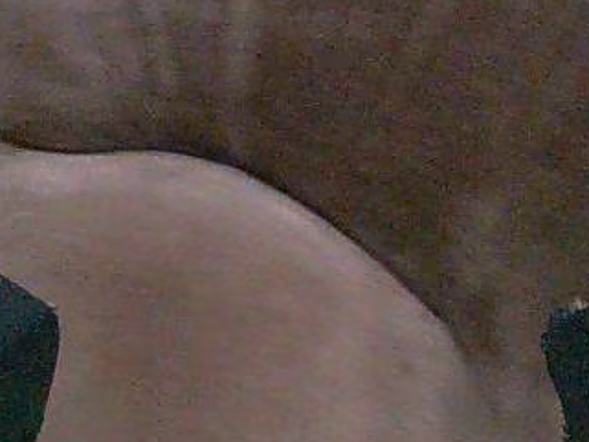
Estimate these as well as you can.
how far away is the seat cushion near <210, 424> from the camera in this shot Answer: Approx. 0.533 m.
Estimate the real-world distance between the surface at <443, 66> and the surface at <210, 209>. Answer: Approx. 0.259 m.
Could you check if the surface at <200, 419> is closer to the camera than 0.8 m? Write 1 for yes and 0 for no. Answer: 1
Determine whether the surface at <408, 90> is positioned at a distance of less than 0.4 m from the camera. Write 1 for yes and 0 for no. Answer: 0
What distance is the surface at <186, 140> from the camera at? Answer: Approx. 0.827 m.
